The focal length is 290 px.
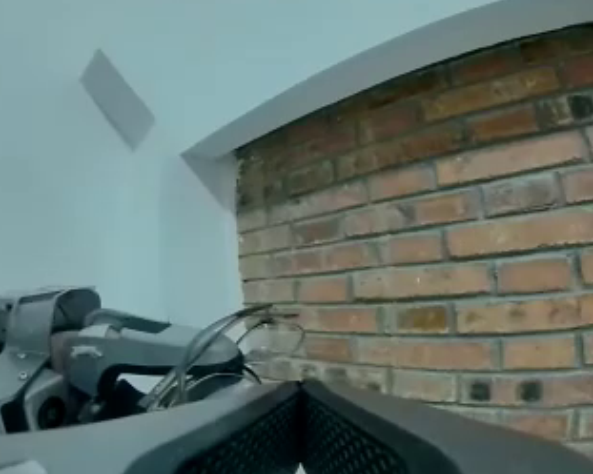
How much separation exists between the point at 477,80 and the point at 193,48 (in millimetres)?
636

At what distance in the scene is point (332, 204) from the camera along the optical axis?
574 mm

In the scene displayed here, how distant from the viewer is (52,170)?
0.53 m

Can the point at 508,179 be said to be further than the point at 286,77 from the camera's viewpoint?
No

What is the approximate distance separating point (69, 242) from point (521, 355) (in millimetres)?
868

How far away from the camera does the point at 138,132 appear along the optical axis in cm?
66.2

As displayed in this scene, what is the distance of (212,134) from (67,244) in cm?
39.6

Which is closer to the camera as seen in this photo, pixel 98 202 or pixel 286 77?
pixel 286 77

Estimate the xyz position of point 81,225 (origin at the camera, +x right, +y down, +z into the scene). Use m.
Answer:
(-0.477, -0.027, 0.557)

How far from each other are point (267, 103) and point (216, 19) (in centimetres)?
33.0

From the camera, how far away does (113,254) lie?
1.945 ft

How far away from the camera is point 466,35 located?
336mm

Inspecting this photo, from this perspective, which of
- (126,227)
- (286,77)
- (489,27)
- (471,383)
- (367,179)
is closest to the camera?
(489,27)

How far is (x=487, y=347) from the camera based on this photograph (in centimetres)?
37.9

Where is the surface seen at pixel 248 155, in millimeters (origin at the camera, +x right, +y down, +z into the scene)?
(-126, -216, 738)

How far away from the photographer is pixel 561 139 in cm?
33.1

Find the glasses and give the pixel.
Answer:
(227, 330)

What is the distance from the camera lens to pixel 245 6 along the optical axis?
1.761 ft
